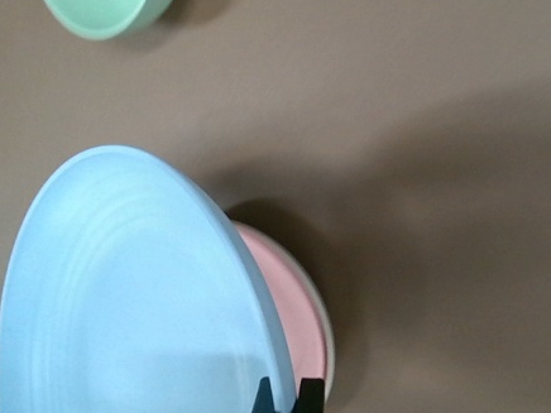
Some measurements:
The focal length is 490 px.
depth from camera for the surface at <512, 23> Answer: 10.3 inches.
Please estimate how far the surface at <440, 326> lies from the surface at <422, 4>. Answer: 8.1 inches.
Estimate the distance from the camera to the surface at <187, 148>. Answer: 16.0 inches.
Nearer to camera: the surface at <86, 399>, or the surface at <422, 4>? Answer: The surface at <86, 399>.
